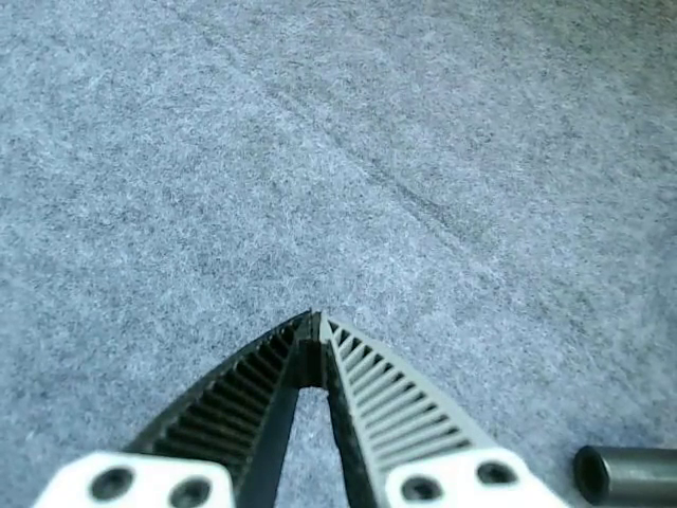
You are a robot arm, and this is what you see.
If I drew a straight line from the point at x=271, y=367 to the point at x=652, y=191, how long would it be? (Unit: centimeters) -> 19 centimetres.
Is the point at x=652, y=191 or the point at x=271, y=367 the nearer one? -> The point at x=271, y=367.
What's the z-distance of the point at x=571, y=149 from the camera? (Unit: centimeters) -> 21 centimetres.
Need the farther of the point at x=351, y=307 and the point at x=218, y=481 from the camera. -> The point at x=351, y=307.
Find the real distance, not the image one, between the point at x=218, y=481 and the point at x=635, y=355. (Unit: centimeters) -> 16 centimetres.
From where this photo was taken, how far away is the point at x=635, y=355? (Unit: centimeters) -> 17 centimetres.
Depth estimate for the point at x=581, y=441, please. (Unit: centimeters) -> 16 centimetres.
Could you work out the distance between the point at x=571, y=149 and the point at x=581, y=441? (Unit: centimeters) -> 12 centimetres.
